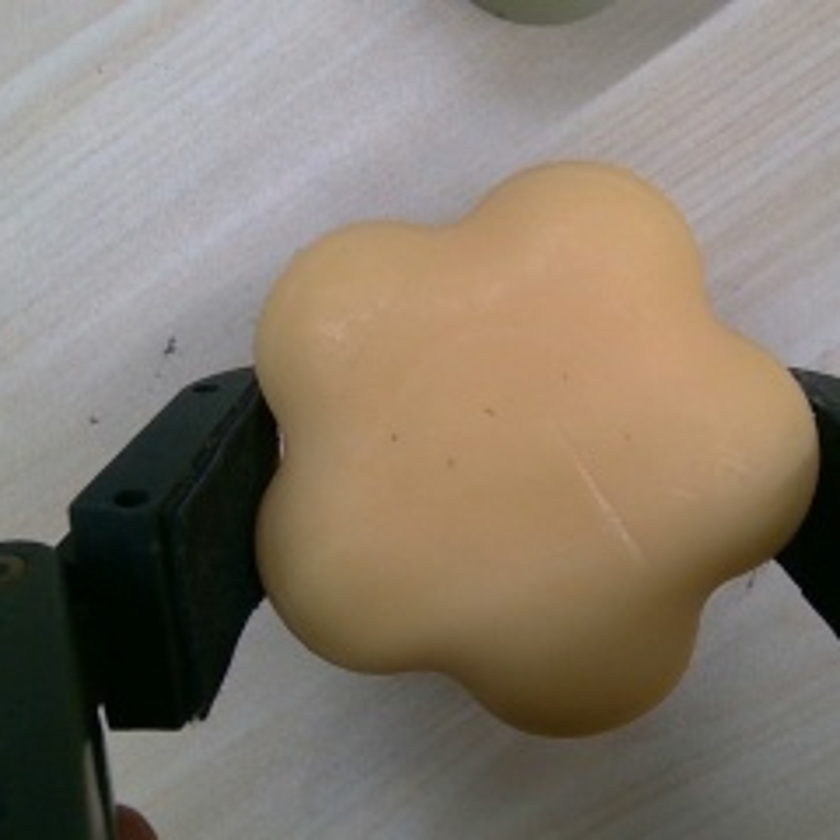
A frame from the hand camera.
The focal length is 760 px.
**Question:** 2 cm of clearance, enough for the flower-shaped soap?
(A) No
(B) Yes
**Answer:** A

